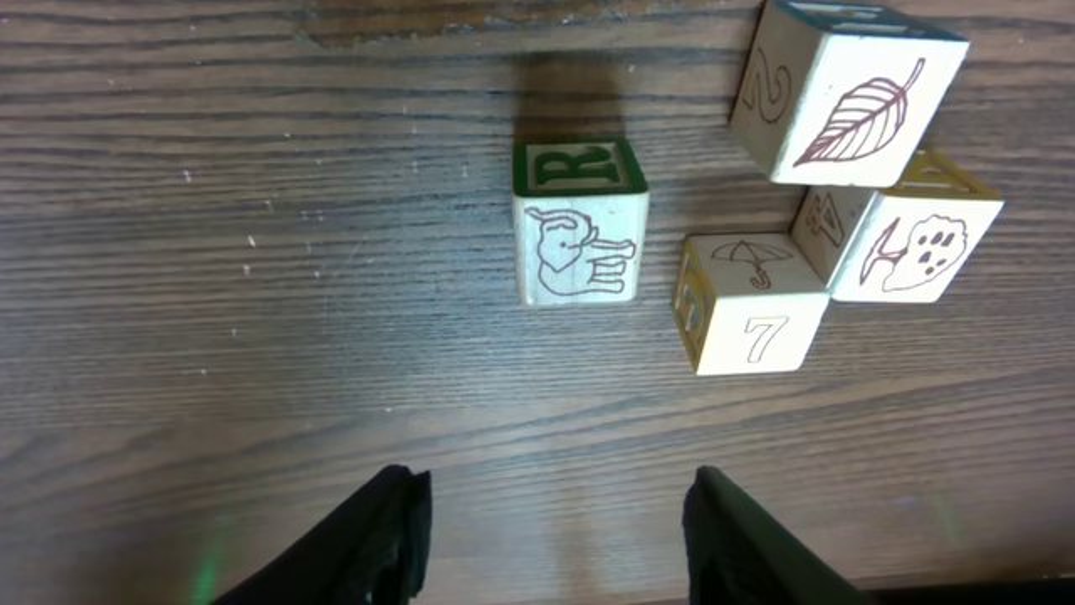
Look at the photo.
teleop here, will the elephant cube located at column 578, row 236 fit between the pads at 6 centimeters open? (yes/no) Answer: yes
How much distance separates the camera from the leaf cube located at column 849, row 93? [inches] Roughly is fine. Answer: Around 4 inches.
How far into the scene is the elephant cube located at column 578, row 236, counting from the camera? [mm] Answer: The depth is 122 millimeters.
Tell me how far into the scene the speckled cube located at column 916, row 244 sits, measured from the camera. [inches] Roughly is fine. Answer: Approximately 5 inches.
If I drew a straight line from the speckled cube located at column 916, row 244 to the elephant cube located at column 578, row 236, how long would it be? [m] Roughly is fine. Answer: I'd say 0.08 meters.
